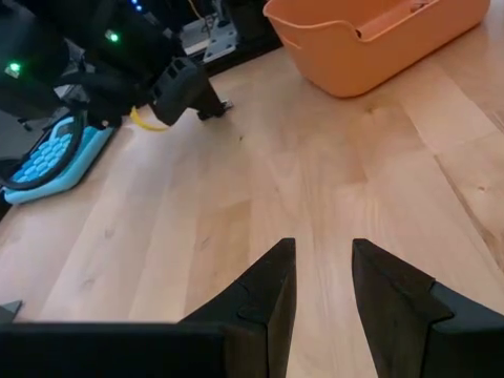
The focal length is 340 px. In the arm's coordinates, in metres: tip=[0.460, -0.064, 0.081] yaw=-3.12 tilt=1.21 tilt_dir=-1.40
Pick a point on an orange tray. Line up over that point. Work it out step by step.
Orange tray: at (354, 40)
Going straight down, the gripper lands at: (384, 353)
Offset right in the image ≈ 0.029 m, after correcting for the viewing angle (in raw pixels, the point is left of the landing spot)
Offset up in the image ≈ 0.212 m
Image right, in the arm's axes = (cos(yaw), sin(yaw)) = (cos(-3.12), sin(-3.12)) = (-1.000, -0.022)
Image up, in the arm's axes = (-sin(yaw), cos(yaw)) = (0.022, -1.000)
Move = offset right × image right + offset up × image up = 0.029 × (-1.000, -0.022) + 0.212 × (0.022, -1.000) = (-0.024, -0.213) m
Goal = tip + move = (0.460, -0.064) + (-0.024, -0.213) = (0.436, -0.277) m
Length of the move = √((-0.024)² + (-0.213)²) = 0.214 m
Lined up to begin with (within 0.02 m)? 0.214 ≥ 0.02, so no
